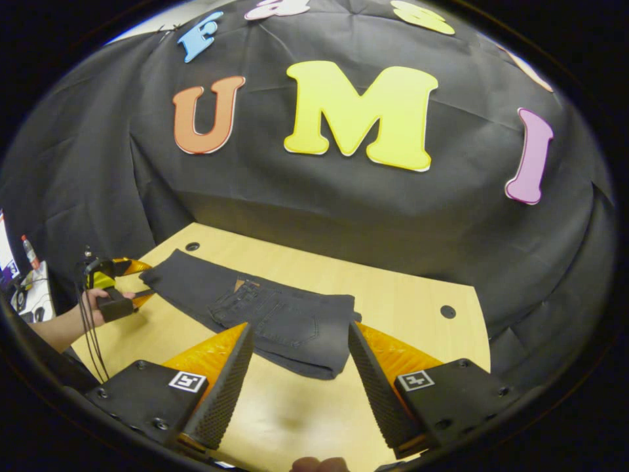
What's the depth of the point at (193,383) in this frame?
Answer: Approximately 56 millimeters.
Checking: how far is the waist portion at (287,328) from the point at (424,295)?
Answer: Approximately 416 millimeters.
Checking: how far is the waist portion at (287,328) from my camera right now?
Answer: Approximately 403 millimeters.
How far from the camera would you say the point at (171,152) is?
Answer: Approximately 654 millimeters.
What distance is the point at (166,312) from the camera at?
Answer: Approximately 414 millimeters.
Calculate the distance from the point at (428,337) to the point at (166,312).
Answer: Approximately 675 millimeters.
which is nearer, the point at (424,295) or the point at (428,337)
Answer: The point at (428,337).
